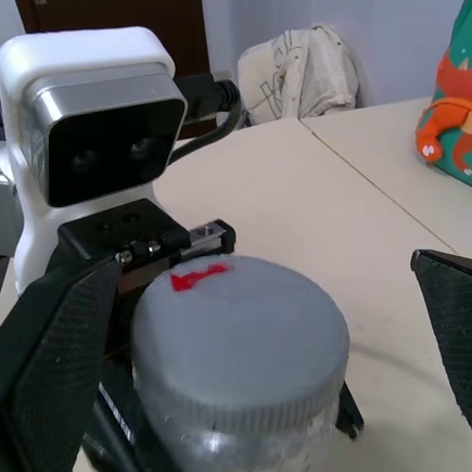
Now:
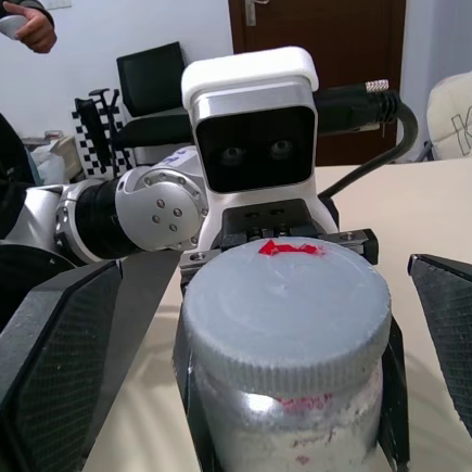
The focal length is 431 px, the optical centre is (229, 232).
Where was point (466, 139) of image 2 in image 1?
[276, 104]
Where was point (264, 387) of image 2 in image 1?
moved
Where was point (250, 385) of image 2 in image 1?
moved
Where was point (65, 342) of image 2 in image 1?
on the gripper
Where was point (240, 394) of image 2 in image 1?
moved
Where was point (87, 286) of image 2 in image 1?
on the gripper
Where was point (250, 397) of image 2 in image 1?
moved
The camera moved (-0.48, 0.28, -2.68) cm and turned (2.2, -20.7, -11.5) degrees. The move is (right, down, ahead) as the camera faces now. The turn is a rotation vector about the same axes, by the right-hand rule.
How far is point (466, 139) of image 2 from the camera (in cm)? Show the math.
Same point in image 1: (276, 104)
Lens distortion: small
Without the rotation = (276, 104) rotated by (-2.2, 20.7, 11.5) degrees = (473, 137)
Shift in x = 473 − 466 = 7 px, too small to triangulate
Estimated depth ≈ 130.4 cm
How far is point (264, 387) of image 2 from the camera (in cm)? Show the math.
Same point in image 1: it moved, so can't triangulate
Estimated depth ≈ 8.2 cm
